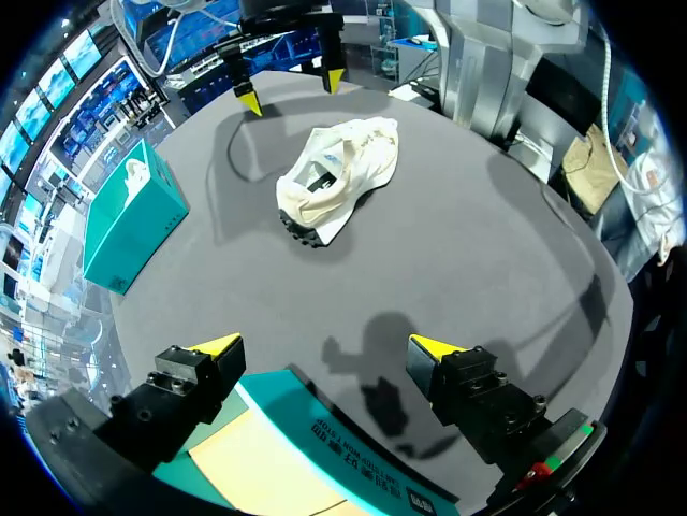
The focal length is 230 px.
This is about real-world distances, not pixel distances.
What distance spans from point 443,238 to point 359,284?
0.499 feet

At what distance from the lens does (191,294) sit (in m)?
0.36

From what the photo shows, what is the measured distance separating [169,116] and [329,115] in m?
4.41

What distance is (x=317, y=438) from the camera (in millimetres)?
166

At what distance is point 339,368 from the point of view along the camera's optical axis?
0.914 ft

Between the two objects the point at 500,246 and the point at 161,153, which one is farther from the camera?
the point at 161,153

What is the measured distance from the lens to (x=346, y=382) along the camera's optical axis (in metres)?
0.27

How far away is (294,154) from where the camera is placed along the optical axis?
45.1 cm

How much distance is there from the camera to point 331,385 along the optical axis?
0.887ft

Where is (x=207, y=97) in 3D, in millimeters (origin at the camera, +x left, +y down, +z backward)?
(1316, -1635, -1609)

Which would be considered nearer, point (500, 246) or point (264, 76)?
point (500, 246)

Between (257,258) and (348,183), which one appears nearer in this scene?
(348,183)

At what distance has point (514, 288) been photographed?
0.27m

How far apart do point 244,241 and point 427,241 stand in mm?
309

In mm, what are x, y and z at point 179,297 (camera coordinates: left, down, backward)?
(302, 77, -358)

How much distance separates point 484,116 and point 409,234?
0.66 m

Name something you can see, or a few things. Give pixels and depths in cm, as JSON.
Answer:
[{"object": "sneaker", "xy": [338, 177], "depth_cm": 30.6}]

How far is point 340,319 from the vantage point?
0.30 metres
